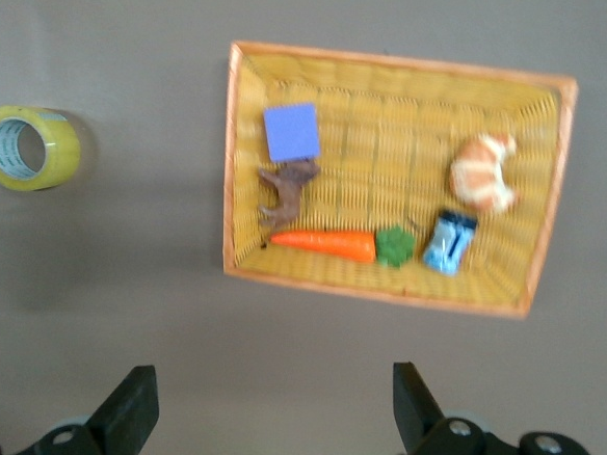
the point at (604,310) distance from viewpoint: 22 inches
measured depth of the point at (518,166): 20 inches
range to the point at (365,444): 24 inches
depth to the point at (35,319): 24 inches
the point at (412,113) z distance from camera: 20 inches
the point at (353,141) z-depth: 21 inches
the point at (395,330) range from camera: 23 inches
